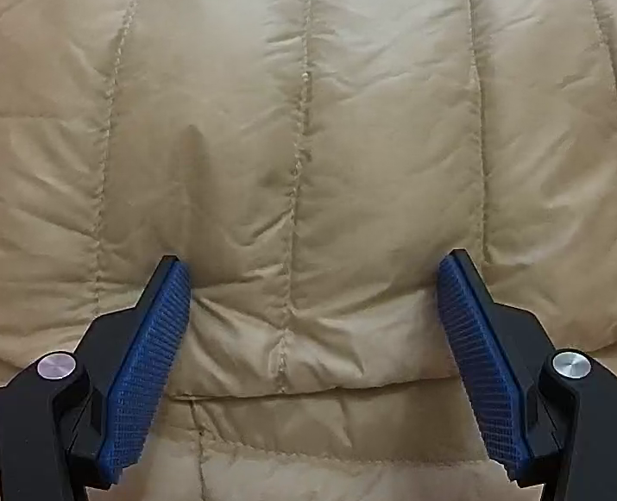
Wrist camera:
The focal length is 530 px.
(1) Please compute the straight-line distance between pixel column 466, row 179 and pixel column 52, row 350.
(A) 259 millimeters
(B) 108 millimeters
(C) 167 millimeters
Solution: B
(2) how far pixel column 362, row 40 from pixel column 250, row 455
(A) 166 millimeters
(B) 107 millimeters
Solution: B
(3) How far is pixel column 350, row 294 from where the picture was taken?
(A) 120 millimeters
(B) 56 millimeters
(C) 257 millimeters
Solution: A
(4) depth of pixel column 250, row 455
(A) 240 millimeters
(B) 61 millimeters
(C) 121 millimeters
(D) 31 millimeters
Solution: C
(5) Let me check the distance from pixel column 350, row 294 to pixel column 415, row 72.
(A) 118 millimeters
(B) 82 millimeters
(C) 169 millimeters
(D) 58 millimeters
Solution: D
